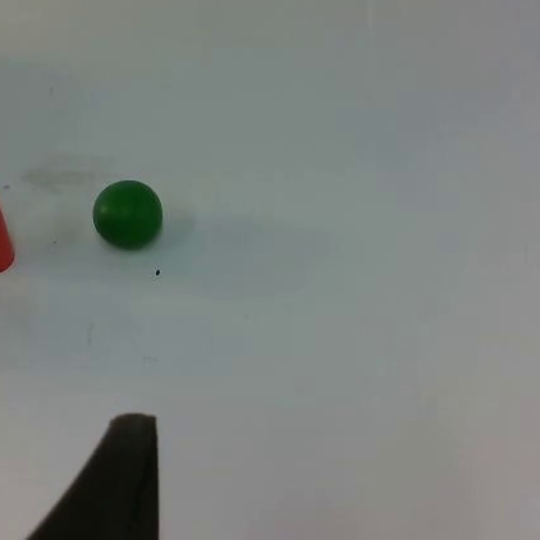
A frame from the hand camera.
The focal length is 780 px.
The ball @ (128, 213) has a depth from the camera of 49 centimetres.
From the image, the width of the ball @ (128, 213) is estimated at 4 centimetres.
